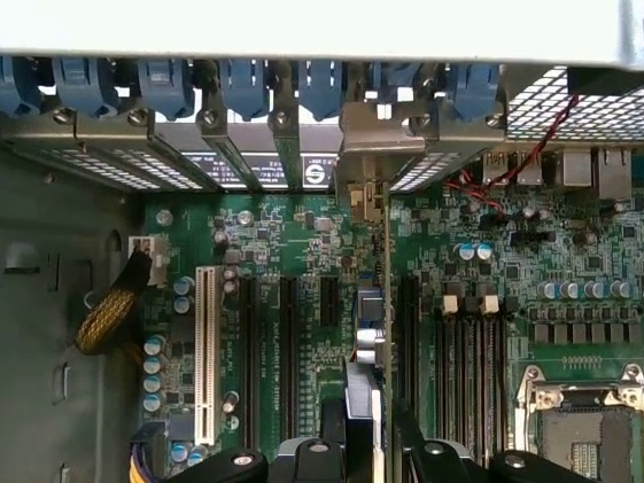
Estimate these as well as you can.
How far away from the viewer does the silver processor socket at (x=577, y=434) sit?
1. 23.5 centimetres
2. 36.5 centimetres
1.
When you look at this picture and think about how far things are from the camera, which would you say is nearer, the gpu at (x=362, y=417) or point (x=251, y=392)?
1. the gpu at (x=362, y=417)
2. point (x=251, y=392)
1.
Estimate depth: point (x=594, y=349).
1. 106.4 centimetres
2. 23.9 centimetres
3. 64.6 centimetres
4. 39.3 centimetres
2.
the depth at point (x=509, y=2)?
1. 4.1 centimetres
2. 8.7 centimetres
2.
Find the depth of point (x=629, y=31).
1. 8.9 centimetres
2. 18.9 centimetres
1.
Please tell me the depth of point (x=155, y=153) as seen from the camera.
1. 14.5 centimetres
2. 9.4 centimetres
1.
